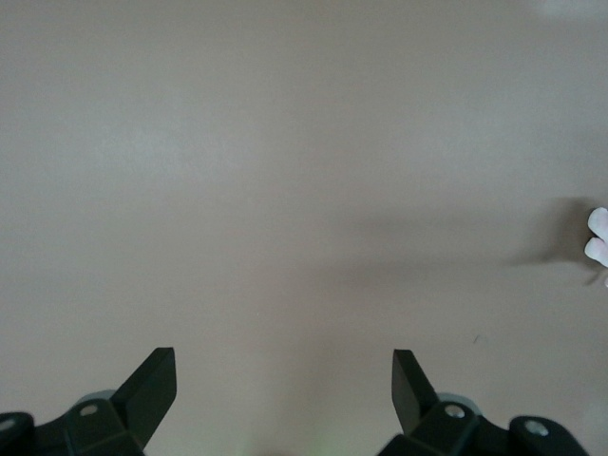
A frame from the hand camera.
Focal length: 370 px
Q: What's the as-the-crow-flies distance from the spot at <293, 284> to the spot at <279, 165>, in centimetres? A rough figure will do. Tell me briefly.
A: From the spot at <293, 284> to the spot at <279, 165> it is 21 centimetres.
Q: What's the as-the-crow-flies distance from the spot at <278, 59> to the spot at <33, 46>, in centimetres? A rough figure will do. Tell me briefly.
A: From the spot at <278, 59> to the spot at <33, 46> it is 38 centimetres.
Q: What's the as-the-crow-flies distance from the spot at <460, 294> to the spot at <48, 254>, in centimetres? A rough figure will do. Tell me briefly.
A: From the spot at <460, 294> to the spot at <48, 254> it is 73 centimetres.
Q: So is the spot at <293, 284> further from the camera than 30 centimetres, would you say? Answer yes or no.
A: yes
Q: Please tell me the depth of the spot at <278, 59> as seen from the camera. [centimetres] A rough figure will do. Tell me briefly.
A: In this image, the depth of the spot at <278, 59> is roughly 60 centimetres.
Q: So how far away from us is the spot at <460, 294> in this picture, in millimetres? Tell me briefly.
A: The depth of the spot at <460, 294> is 684 millimetres.
